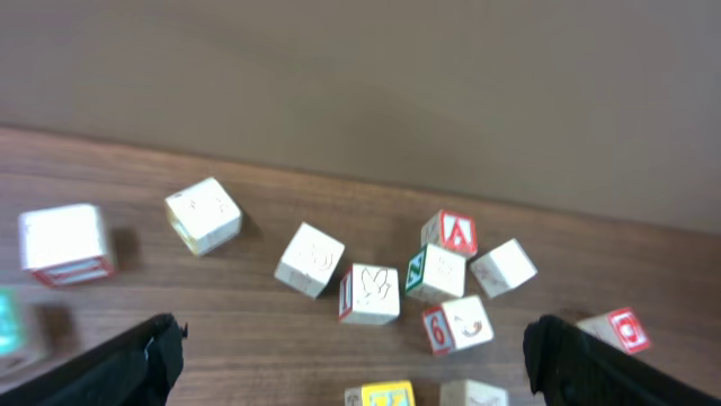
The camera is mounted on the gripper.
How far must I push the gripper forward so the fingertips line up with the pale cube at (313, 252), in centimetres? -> 11.1
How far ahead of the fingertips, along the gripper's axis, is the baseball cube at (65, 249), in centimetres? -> 7.5
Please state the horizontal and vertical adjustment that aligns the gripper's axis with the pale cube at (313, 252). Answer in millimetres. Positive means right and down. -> [-27, 48]
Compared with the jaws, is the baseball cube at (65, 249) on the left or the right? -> left
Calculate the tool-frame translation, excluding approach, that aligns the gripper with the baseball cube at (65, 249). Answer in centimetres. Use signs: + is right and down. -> [-14.1, 2.4]
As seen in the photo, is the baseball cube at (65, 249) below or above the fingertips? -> above
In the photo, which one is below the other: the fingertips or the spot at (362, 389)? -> the spot at (362, 389)
